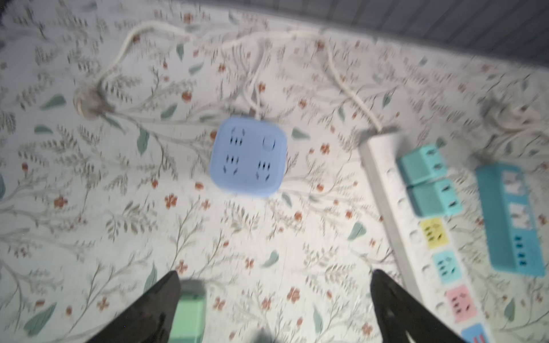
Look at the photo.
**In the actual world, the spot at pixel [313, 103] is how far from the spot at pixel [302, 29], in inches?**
About 6.0 in.

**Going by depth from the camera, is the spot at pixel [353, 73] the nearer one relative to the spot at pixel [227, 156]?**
No.

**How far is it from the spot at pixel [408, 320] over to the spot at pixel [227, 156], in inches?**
About 8.9 in.

